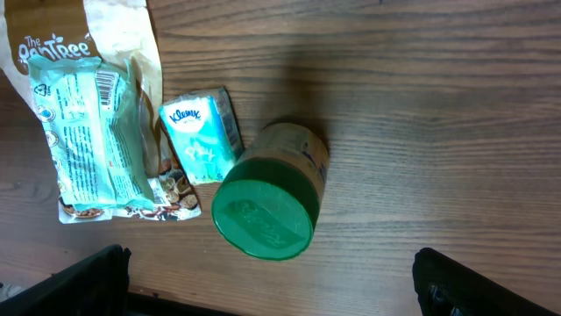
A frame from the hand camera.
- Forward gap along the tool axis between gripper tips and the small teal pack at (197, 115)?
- 0.138 m.
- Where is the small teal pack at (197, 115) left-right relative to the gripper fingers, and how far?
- 0.062 m left.
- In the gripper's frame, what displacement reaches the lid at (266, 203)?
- 0.007 m left / 0.022 m down / 0.067 m forward.
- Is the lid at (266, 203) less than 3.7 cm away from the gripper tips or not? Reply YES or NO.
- NO.
